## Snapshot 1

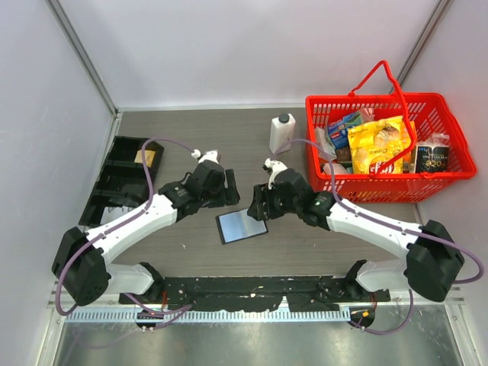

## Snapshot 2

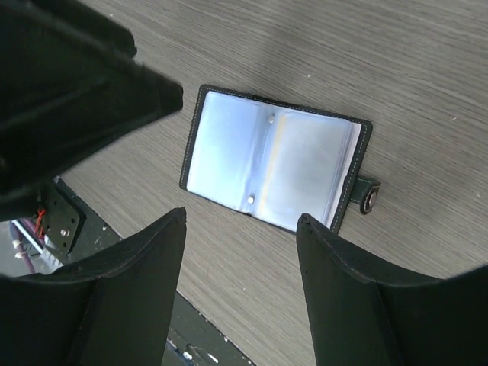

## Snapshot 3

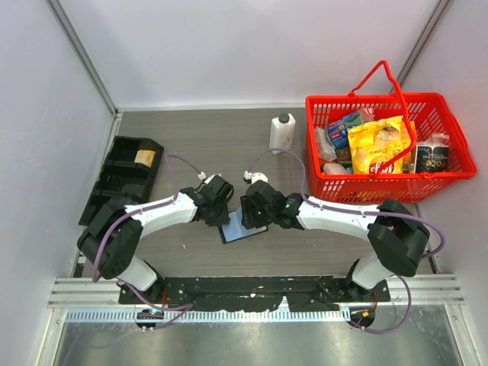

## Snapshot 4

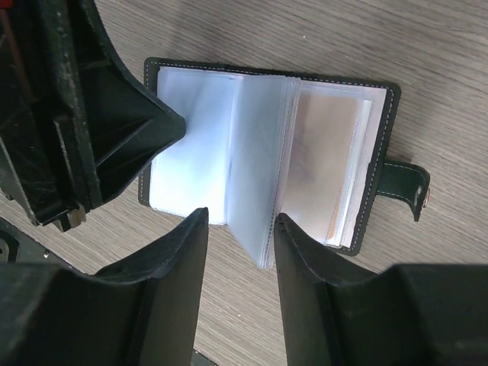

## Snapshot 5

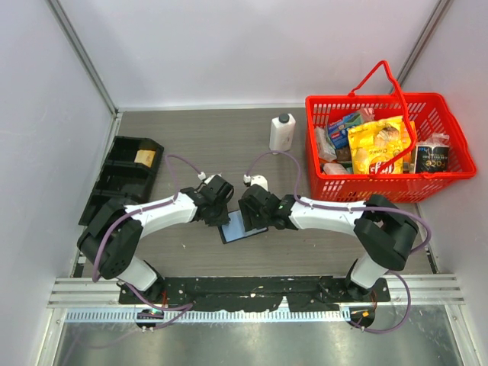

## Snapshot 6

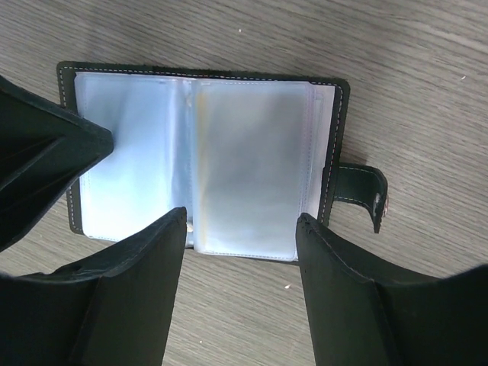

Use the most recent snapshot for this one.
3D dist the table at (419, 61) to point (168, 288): 149 millimetres
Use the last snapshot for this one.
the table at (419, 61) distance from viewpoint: 136 millimetres
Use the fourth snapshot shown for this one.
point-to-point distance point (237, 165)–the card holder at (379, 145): 82 millimetres
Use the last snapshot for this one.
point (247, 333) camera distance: 197 millimetres
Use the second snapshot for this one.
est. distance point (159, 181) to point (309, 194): 163 millimetres
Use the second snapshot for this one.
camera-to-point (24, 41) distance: 89 millimetres
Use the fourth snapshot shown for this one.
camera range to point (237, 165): 184 millimetres
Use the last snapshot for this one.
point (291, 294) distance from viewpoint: 183 millimetres
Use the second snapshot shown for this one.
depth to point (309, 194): 237 millimetres
